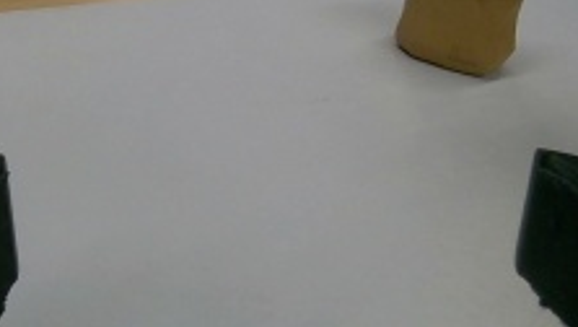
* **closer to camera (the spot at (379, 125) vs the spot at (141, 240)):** spot at (141, 240)
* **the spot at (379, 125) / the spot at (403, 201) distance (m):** 0.067
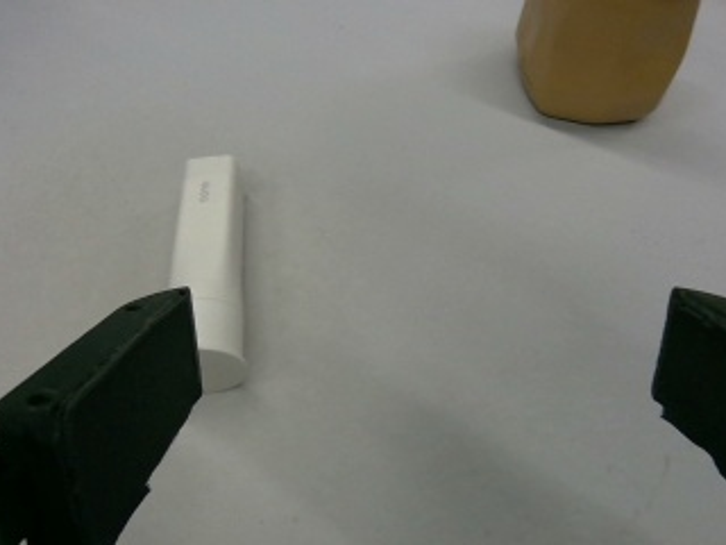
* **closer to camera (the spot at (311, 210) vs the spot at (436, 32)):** spot at (311, 210)
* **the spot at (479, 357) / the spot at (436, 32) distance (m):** 0.205
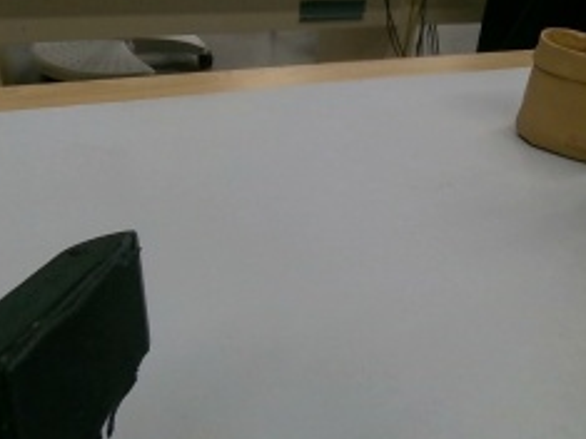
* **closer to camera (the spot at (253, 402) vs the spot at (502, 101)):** spot at (253, 402)
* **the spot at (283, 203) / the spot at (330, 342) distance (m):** 0.108
